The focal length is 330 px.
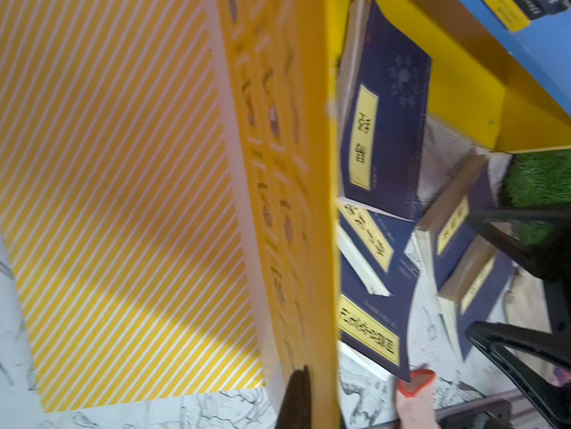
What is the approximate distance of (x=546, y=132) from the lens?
0.415 metres

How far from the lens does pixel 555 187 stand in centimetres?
48.8

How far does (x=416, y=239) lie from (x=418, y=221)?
2.1 cm

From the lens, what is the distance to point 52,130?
16.5 cm

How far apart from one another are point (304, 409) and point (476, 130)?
1.519 feet

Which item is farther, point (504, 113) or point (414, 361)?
point (504, 113)

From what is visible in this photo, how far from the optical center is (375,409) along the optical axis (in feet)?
1.200

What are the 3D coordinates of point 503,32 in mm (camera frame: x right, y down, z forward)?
(159, -124, 222)

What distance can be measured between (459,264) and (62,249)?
16.29 inches

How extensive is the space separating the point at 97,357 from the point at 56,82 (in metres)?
0.139

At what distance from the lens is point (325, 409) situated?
7.1 centimetres

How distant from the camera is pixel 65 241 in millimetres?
184

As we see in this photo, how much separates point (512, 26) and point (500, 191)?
13.10 inches

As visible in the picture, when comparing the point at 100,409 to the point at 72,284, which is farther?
the point at 100,409

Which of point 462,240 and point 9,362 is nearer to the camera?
point 9,362

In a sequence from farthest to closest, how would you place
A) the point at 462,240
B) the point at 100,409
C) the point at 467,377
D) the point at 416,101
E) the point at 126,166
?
1. the point at 467,377
2. the point at 462,240
3. the point at 416,101
4. the point at 100,409
5. the point at 126,166

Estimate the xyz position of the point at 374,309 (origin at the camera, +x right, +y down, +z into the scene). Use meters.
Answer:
(0.093, 0.091, 0.333)

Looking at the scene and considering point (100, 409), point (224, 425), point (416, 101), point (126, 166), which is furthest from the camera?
point (416, 101)

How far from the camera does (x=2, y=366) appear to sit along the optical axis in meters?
0.211

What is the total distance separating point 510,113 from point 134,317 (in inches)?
20.75

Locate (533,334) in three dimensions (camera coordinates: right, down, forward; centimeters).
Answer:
(13.0, 5.8, 16.2)

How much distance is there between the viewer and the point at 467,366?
45.4 centimetres

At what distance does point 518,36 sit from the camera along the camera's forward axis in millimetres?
224
